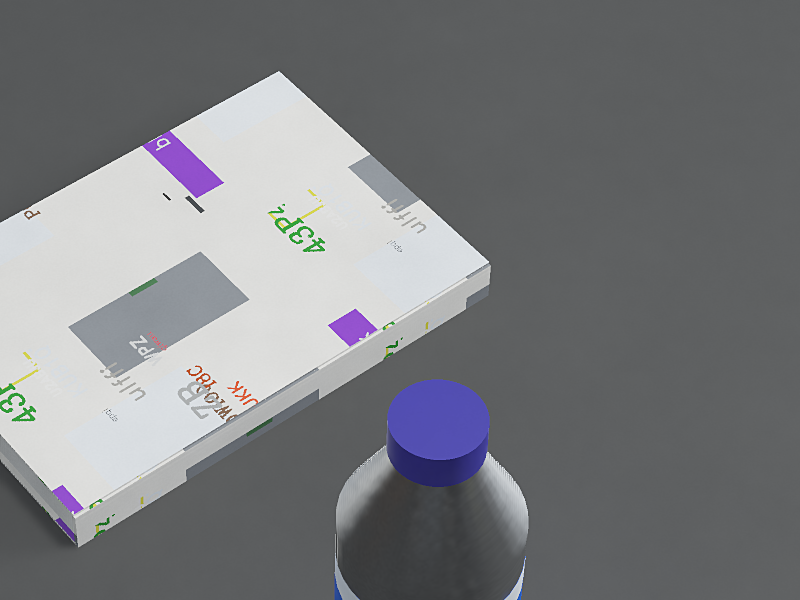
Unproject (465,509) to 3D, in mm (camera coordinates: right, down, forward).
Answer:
(19, 62, 803)

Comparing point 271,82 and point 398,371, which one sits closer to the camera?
point 398,371

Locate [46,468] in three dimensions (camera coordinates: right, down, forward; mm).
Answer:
(-124, 59, 954)

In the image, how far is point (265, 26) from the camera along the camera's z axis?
1129 mm

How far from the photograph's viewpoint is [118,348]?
990 millimetres

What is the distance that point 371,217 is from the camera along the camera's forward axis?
3.399 feet

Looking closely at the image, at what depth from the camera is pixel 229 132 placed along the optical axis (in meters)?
1.063

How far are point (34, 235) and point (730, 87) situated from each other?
0.294 meters

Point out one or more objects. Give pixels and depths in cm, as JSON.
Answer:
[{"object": "bottle", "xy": [431, 507], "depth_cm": 80.0}]

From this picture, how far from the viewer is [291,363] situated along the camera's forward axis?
3.241ft

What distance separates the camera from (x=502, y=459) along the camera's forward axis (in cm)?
98.5

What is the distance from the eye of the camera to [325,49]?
112.1 cm

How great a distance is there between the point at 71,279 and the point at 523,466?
0.183 meters

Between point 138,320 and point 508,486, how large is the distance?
0.735 feet

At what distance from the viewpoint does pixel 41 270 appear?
1.014 meters

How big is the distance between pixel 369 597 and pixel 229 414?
0.165 metres

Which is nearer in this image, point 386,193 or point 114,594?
point 114,594

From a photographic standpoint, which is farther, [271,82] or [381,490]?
[271,82]
